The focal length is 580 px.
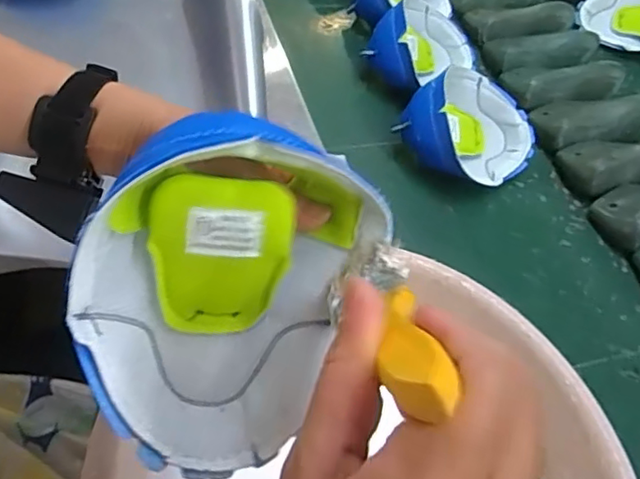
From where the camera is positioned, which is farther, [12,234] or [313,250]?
[12,234]

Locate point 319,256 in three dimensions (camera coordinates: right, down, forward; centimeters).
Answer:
(-0.1, 0.7, 30.5)

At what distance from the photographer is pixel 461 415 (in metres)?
0.161

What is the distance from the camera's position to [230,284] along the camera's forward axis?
0.292 m

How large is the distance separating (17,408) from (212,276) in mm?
292

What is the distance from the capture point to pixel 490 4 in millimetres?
938

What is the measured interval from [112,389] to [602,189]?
2.111 feet

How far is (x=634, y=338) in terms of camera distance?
0.637 m

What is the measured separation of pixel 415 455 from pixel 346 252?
0.152 m

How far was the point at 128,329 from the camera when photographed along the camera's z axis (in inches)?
11.25

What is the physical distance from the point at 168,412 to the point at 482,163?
55.4 centimetres

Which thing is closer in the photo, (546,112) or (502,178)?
(502,178)

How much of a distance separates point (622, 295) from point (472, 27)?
46.0cm

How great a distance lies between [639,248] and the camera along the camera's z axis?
0.688 m

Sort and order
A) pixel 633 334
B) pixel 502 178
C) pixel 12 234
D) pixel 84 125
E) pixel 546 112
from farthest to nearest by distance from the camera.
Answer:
pixel 546 112 > pixel 502 178 > pixel 633 334 > pixel 12 234 > pixel 84 125

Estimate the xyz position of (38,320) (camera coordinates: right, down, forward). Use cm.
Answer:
(-28.8, 7.9, 59.9)

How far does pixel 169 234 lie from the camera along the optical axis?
267 millimetres

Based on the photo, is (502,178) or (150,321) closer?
(150,321)

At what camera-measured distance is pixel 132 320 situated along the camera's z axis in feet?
0.944

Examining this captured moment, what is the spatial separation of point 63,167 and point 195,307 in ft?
0.432

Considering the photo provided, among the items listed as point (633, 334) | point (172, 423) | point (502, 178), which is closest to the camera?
point (172, 423)

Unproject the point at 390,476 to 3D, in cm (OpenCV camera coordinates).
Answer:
(1.7, 5.7, 15.9)

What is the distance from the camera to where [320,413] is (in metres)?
0.192
